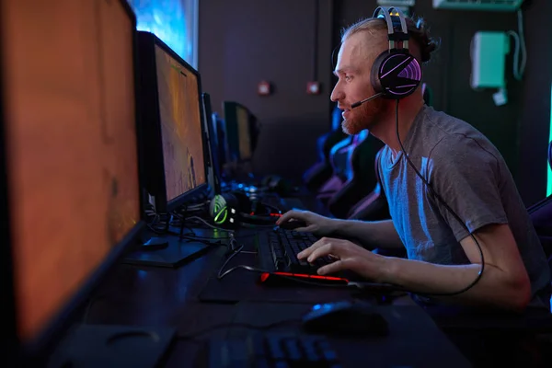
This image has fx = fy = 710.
Planning a pinch grasp on the t-shirt sleeve located at column 466, row 184: how wide is it in metres?
Answer: 0.2 m
How far is the monitor stand located at column 170, row 250 away from the headphone cable located at column 450, row 210 in metres?
Answer: 0.6 m
